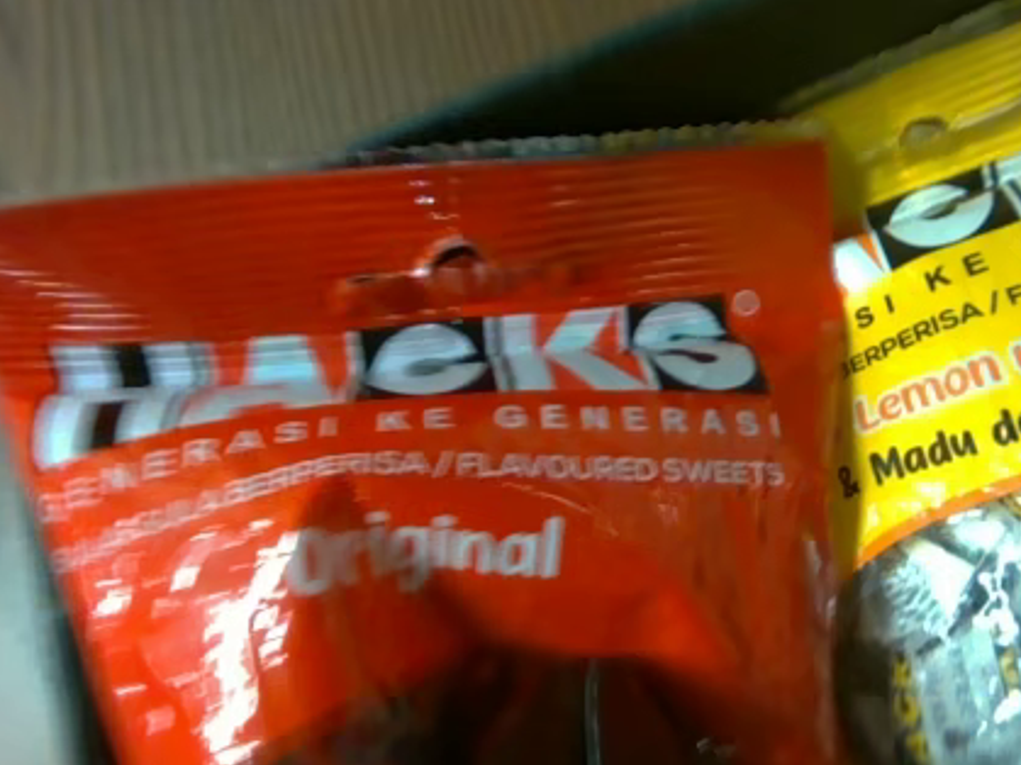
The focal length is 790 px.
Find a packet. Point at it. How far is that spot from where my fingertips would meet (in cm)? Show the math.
Where the fingertips would meet: pixel (570, 720), depth ≈ 9.5 cm
Packet: pixel (410, 398), depth ≈ 9.6 cm
Ahead = object depth - fingertip depth = 9.6 - 9.5 = 0.1 cm
Right of the fingertips ≈ -1.9 cm
Down from the fingertips ≈ -3.9 cm
Total distance = √(ahead² + right² + down²) = √(0.1² + (-1.9)² + (-3.9)²) = 4.3 cm
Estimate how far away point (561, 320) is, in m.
0.102
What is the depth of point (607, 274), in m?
0.102
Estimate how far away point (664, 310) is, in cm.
10.4
